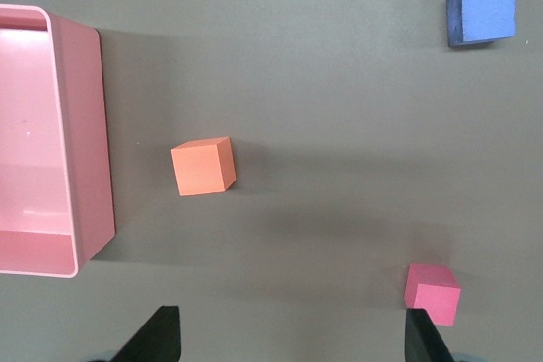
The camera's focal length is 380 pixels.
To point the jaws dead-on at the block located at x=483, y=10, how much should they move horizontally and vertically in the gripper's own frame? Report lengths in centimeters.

Right by 19.5 cm / up by 22.0 cm

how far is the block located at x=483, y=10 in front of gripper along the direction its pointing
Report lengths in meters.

0.282 m

